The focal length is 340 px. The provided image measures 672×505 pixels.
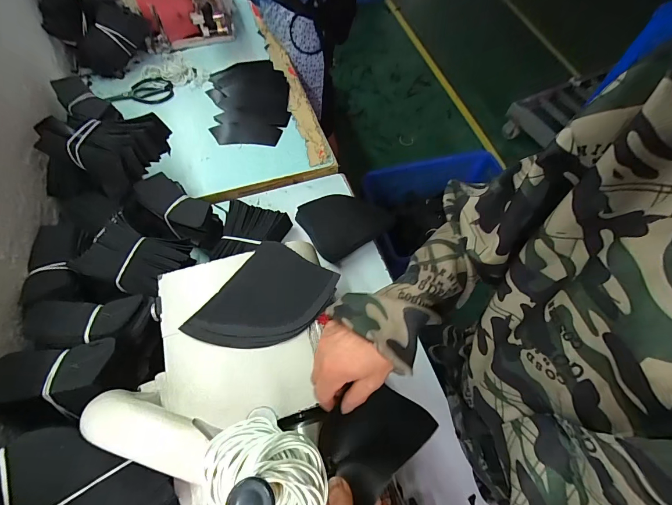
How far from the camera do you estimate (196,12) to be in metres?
0.863

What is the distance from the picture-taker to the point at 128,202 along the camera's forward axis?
60.1 cm

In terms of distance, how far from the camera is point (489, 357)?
34.0cm

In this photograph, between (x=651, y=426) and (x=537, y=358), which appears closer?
(x=651, y=426)

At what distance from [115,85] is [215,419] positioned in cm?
86.2

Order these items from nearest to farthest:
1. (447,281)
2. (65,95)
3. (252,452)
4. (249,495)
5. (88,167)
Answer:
(249,495), (252,452), (447,281), (88,167), (65,95)

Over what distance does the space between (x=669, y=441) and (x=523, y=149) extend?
212.9 cm

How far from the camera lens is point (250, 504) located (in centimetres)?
15.5

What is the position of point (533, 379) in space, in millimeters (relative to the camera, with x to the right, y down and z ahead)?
(171, 109, 289)

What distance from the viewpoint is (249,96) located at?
0.825 meters

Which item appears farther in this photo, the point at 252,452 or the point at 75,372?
the point at 75,372

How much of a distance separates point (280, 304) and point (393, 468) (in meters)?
0.220

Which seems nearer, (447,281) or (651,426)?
(651,426)

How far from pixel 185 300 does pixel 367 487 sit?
0.303m

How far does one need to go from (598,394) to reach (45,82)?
3.256 feet

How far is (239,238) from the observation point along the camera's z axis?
0.585 m

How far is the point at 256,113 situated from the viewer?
2.637ft

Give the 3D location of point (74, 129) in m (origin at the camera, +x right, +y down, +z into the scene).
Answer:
(-0.441, -0.208, 0.566)

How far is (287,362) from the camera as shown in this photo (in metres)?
0.408

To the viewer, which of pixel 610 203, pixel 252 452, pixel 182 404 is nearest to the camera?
pixel 252 452

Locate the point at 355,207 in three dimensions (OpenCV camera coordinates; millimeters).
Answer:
(37, -85, 639)

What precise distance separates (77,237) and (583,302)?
660 mm

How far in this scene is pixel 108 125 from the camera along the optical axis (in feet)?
1.917
